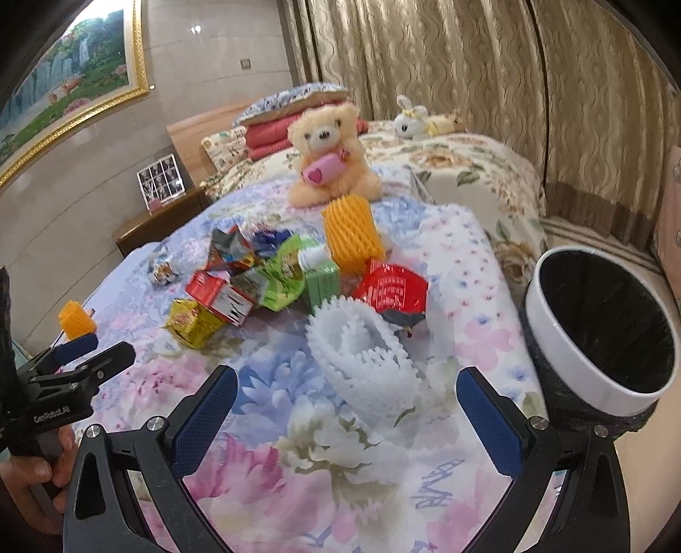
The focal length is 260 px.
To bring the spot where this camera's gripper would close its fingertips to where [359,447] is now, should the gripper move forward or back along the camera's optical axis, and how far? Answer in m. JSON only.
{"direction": "forward", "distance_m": 0.020}

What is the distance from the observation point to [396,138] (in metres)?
0.93

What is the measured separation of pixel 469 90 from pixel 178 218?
1.78 m

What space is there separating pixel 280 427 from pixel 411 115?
3.638 ft

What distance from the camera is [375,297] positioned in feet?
0.65

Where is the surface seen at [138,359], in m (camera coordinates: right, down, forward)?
(-0.256, 0.083, 0.241)

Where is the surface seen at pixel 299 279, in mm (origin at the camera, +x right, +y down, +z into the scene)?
(-42, -11, 233)

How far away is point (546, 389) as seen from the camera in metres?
0.15

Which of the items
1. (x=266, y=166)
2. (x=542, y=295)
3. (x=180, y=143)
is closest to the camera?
(x=542, y=295)

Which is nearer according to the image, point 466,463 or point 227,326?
point 466,463

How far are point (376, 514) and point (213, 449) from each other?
0.13 metres

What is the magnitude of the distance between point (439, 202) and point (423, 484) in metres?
0.64

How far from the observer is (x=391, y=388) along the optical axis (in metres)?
0.14

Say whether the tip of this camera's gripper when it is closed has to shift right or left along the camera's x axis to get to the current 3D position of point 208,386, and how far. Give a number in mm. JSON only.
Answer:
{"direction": "left", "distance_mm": 53}

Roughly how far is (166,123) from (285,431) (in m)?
1.77

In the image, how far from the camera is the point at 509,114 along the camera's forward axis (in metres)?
1.06

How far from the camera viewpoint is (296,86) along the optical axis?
1687 mm

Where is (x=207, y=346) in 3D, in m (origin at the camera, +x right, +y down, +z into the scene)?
(-0.146, 0.057, 0.245)

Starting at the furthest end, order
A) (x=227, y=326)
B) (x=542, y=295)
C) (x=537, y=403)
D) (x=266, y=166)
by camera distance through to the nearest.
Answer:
(x=266, y=166), (x=227, y=326), (x=542, y=295), (x=537, y=403)

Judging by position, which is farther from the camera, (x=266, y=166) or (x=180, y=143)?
(x=180, y=143)

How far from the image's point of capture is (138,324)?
0.985ft

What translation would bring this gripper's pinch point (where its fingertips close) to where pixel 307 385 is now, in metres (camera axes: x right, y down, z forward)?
(-0.032, 0.036, 0.065)

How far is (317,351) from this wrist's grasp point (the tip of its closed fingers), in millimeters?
31

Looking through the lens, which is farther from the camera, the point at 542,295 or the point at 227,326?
the point at 227,326

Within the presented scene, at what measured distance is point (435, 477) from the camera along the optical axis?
12.3cm

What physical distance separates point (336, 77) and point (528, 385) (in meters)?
2.17

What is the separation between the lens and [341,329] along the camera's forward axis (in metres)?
0.16
